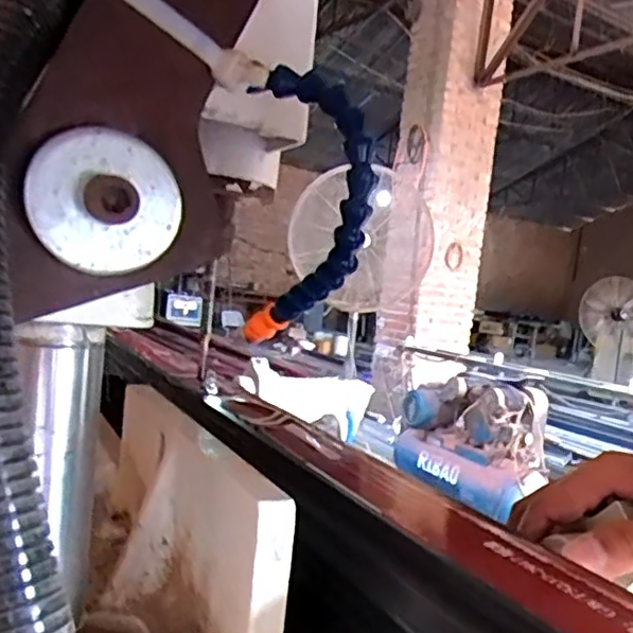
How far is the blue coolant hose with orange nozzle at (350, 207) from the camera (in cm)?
35.0
